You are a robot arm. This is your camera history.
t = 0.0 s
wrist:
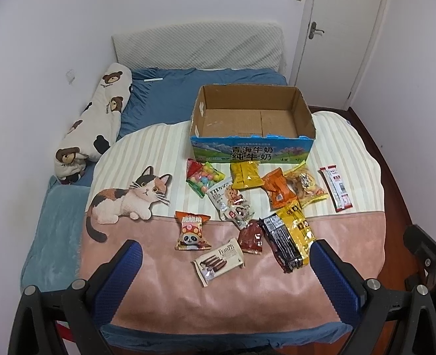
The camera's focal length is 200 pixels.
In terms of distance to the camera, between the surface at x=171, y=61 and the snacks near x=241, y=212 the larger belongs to the surface at x=171, y=61.
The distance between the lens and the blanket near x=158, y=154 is 635 mm.
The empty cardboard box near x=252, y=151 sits 571 mm from the camera.
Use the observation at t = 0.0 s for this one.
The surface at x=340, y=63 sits 1750 mm from the camera.
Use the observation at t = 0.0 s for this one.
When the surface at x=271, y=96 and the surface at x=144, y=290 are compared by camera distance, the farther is the surface at x=271, y=96.
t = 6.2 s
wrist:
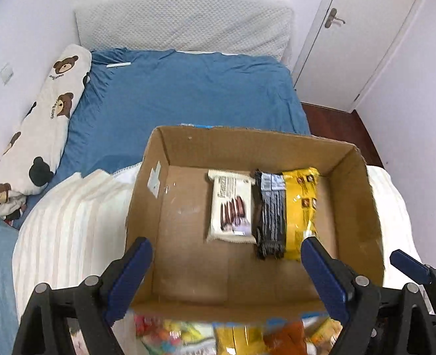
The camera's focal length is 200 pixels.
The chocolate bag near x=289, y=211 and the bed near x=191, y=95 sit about 876 mm from each other.
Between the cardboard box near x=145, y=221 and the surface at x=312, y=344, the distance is 337 mm.
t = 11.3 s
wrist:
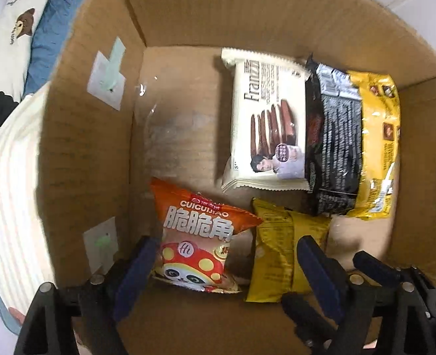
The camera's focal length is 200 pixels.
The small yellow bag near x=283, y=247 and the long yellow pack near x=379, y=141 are 129 mm apart.
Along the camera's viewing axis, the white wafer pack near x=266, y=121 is 141 mm out.
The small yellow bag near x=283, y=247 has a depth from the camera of 143 mm.
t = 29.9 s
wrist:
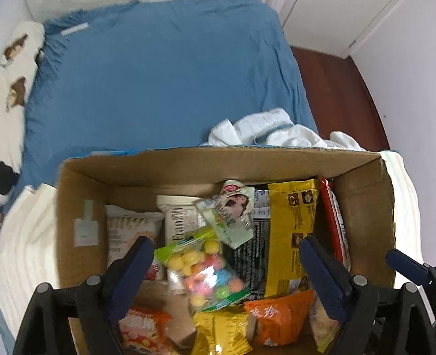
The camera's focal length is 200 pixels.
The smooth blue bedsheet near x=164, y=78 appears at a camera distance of 678 mm.
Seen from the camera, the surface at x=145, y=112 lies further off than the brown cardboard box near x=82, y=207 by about 462 mm.
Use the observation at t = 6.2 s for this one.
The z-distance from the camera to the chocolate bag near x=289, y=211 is 294 mm.
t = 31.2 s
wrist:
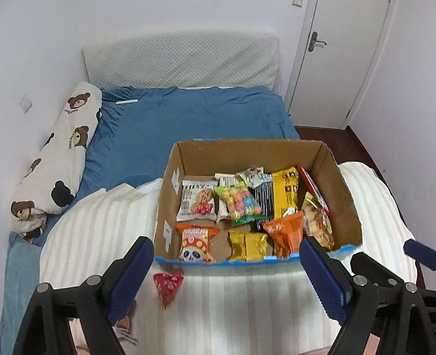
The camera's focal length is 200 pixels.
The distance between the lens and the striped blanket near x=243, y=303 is 305 mm.
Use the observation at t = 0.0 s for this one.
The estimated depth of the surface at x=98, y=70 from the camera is 1314 mm.
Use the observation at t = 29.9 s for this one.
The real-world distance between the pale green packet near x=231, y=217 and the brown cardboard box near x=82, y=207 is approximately 156 mm.
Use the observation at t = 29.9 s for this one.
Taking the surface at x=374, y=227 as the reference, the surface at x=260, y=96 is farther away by 466 mm.
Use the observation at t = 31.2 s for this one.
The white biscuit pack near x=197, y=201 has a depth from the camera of 399 mm.
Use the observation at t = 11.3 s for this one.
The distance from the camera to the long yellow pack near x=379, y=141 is 139 mm.
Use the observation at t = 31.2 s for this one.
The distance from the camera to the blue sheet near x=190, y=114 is 1237 mm.
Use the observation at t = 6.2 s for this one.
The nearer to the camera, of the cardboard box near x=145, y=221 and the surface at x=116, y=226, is the cardboard box near x=145, y=221.
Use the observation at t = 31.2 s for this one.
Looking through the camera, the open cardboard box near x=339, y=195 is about 338 mm away.
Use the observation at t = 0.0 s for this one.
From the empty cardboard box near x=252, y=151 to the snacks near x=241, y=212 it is 175 mm.
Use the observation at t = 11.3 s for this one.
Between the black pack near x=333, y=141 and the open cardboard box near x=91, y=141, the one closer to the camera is the open cardboard box.
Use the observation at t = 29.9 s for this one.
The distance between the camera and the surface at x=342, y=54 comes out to 1278 mm.
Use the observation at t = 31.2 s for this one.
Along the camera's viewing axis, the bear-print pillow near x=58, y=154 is 862 mm out.
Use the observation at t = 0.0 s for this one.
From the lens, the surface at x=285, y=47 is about 1650 mm away.
